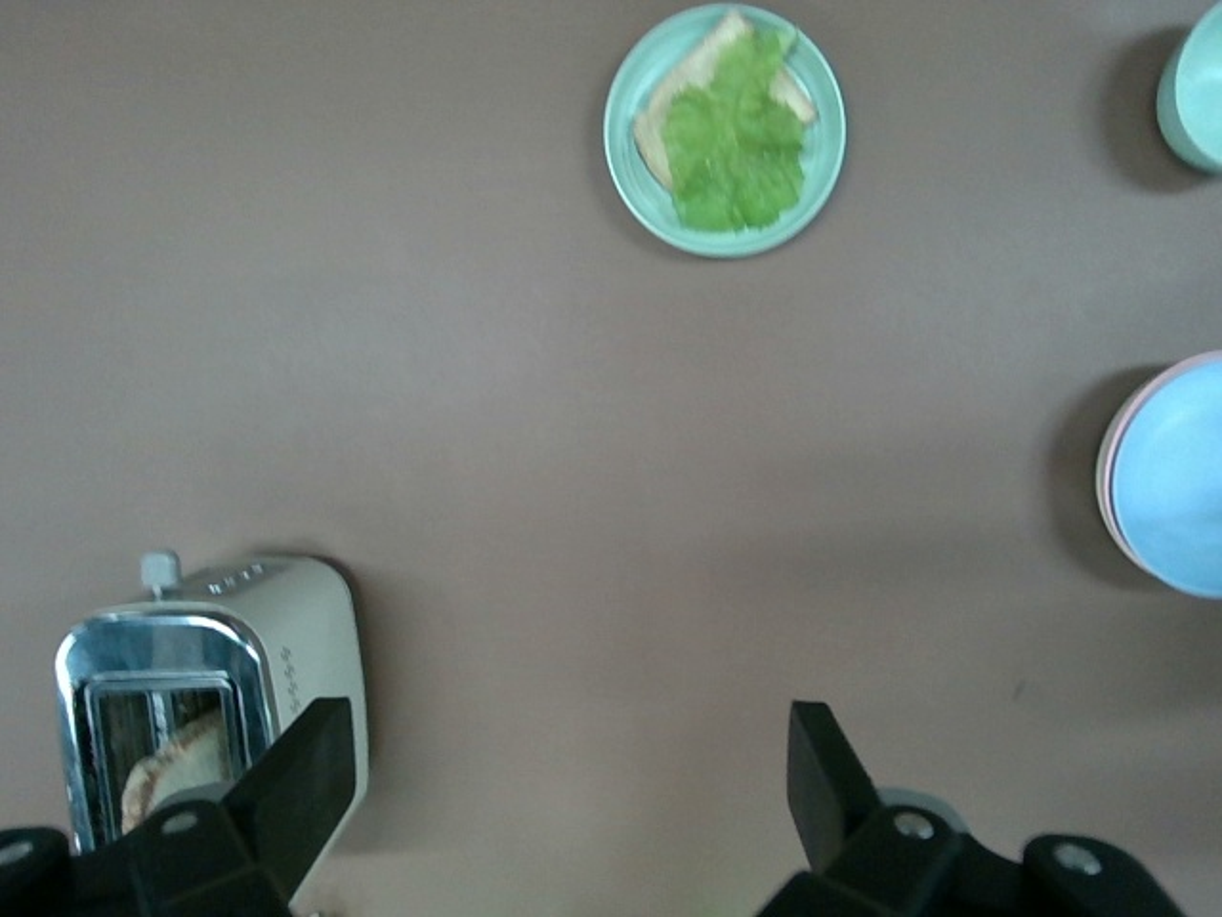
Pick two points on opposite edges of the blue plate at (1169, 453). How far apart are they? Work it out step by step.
Physical size ≈ 16.8 cm
Edges: (1166, 383), (1166, 581)
Size in the image = 581 − 383 = 198 px
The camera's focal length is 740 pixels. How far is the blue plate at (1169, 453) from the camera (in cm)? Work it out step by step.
Distance = focal length × physical size / size in the image = 740 × 16.8 / 198 = 62.8 cm
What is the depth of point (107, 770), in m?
0.52
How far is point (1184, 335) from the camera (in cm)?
63.4
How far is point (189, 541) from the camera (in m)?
0.67
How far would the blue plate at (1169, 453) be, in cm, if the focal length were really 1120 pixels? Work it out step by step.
Distance = focal length × physical size / size in the image = 1120 × 16.8 / 198 = 95.0 cm
